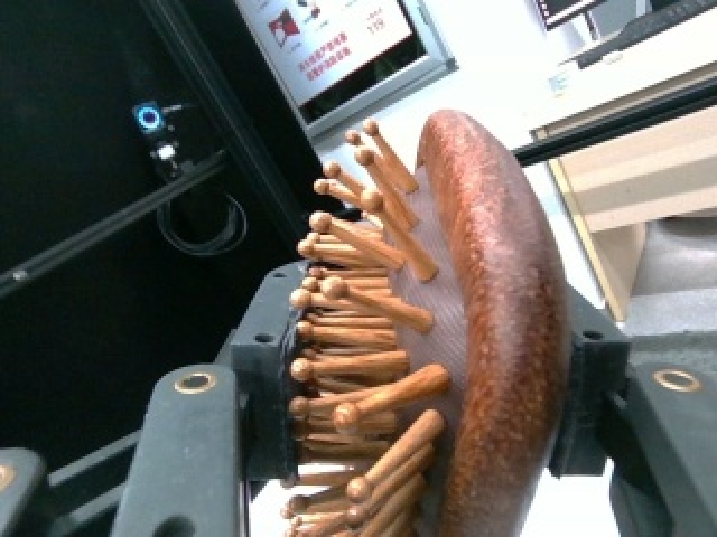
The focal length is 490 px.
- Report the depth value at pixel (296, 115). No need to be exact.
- It's about 1.5 m away.
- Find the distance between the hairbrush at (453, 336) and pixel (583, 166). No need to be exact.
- Close to 1.4 m.
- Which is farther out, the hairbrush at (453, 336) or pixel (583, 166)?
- Pixel (583, 166) is deeper.
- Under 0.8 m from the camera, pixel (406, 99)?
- No.
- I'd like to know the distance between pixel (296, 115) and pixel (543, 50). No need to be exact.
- Approximately 0.8 m.
